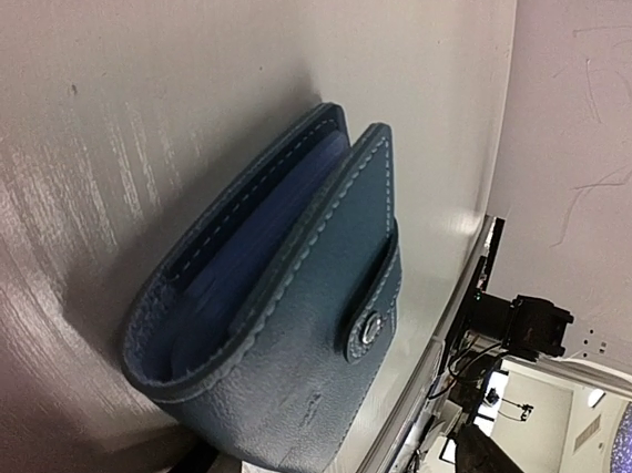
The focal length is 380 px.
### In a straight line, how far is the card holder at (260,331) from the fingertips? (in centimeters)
5.2

